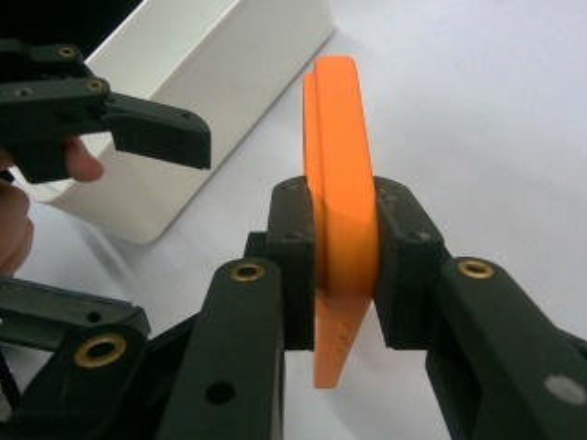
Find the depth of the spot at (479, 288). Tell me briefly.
Looks like 2.6 inches.

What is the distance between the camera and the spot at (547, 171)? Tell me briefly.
9.5 inches from the camera.

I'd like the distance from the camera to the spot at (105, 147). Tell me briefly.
Close to 10.1 inches.

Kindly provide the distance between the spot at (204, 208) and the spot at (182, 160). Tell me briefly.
6.6 inches

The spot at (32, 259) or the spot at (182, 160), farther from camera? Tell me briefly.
the spot at (32, 259)

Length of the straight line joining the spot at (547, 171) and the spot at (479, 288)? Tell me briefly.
8.7 inches

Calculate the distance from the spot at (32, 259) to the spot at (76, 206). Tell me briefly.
About 6.6 inches apart.

